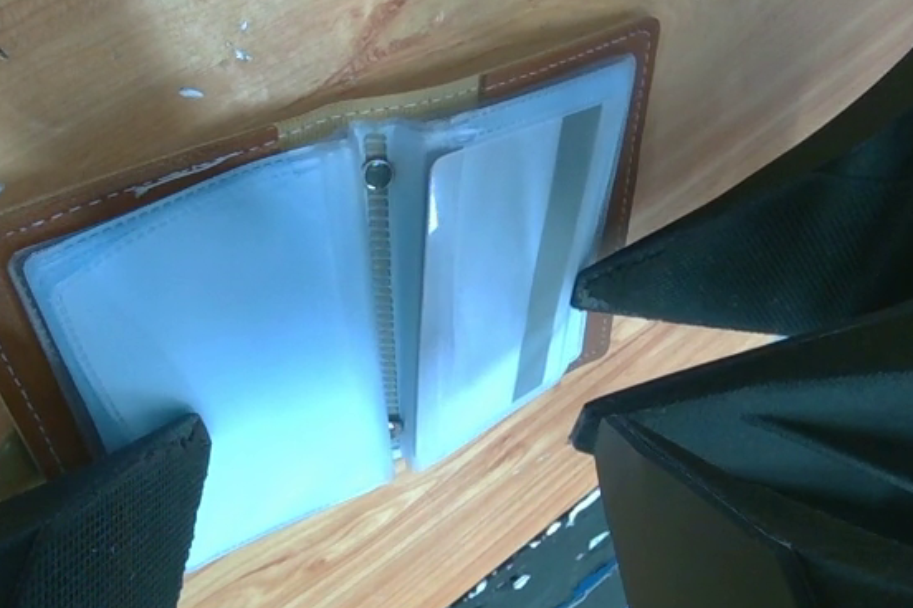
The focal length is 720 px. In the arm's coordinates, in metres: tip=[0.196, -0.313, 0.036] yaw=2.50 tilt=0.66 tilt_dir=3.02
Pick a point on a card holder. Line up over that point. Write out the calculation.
Card holder: at (308, 288)
Where the gripper would land: (353, 377)
Gap right in the image ≈ -0.010 m
Gap up in the image ≈ 0.026 m
Image right, in the arm's axes = (cos(yaw), sin(yaw)) = (cos(2.50), sin(2.50)) = (-0.801, 0.598)
Image up, in the arm's axes = (-sin(yaw), cos(yaw)) = (-0.598, -0.801)
Move = gap right × image right + gap up × image up = -0.010 × (-0.801, 0.598) + 0.026 × (-0.598, -0.801) = (-0.008, -0.027) m
Target = tip + move = (0.196, -0.313) + (-0.008, -0.027) = (0.188, -0.340) m
Length of the move = √((-0.008)² + (-0.027)²) = 0.028 m
Lined up to begin with (within 0.02 m)? 0.028 ≥ 0.02, so no
